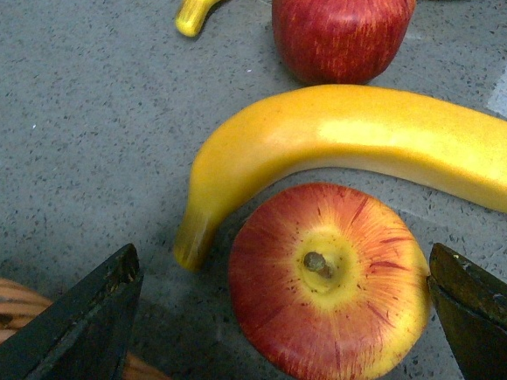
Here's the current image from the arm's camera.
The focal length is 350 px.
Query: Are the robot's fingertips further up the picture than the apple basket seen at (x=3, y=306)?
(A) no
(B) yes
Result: (B)
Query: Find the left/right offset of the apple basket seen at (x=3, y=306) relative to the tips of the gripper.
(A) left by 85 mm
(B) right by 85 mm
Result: (A)
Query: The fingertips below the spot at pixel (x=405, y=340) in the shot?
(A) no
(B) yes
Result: (A)
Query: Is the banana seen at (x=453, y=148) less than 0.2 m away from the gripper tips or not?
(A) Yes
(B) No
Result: (A)
